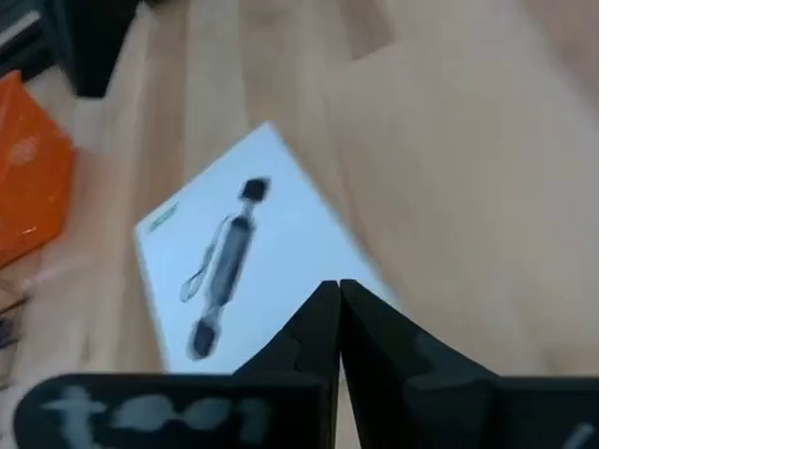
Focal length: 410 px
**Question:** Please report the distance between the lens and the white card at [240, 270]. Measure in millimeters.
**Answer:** 154

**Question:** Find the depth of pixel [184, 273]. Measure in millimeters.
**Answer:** 167

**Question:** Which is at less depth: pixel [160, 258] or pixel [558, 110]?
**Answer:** pixel [558, 110]

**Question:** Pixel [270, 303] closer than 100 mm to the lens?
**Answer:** no

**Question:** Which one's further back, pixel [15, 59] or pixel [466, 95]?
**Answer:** pixel [15, 59]

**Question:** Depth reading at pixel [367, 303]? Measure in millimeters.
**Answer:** 88

